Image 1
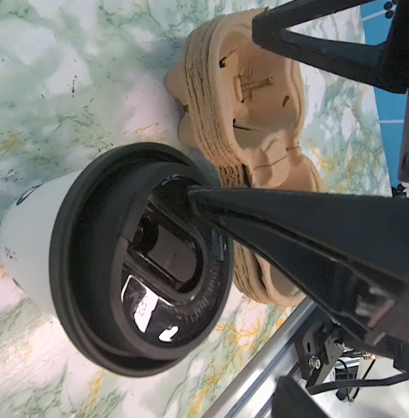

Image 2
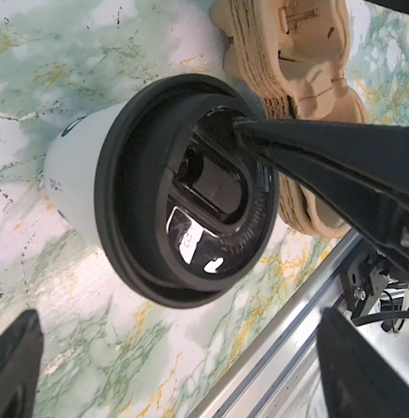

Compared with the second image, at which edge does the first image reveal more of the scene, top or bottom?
Top.
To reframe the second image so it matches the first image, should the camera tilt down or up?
Up.
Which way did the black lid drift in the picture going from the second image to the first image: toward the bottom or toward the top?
Toward the bottom.
